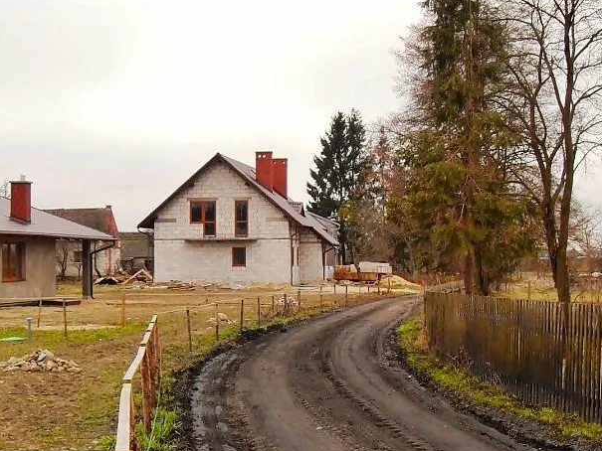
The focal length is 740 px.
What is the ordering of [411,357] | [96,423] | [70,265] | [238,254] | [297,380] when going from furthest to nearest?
[70,265]
[238,254]
[411,357]
[297,380]
[96,423]

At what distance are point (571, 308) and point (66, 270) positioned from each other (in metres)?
46.8

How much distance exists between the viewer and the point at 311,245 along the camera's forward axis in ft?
165

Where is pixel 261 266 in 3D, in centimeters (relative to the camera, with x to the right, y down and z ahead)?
(-236, 249, 4405)

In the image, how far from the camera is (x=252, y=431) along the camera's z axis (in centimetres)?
942

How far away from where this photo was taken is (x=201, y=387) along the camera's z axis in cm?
1273

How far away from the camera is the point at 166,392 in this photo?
12120 mm

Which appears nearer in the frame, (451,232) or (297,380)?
(297,380)

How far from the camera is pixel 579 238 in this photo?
96.3ft

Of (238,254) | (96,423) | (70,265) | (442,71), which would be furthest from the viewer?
(70,265)

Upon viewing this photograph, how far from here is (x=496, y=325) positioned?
12.3 meters

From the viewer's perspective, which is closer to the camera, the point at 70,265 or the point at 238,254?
the point at 238,254

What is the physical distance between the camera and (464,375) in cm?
1324

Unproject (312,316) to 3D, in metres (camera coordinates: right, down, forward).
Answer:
(0.45, 3.40, 27.34)

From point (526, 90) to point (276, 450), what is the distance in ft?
39.6

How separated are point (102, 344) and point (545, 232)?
1109cm

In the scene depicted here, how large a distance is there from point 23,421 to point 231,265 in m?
35.0

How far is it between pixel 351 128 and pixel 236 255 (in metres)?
33.0

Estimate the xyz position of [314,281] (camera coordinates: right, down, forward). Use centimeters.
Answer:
(97, 386, 5029)

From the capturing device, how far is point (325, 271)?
58013 millimetres

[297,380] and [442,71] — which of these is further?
[442,71]

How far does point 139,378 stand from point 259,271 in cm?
3327

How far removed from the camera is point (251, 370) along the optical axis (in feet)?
47.9
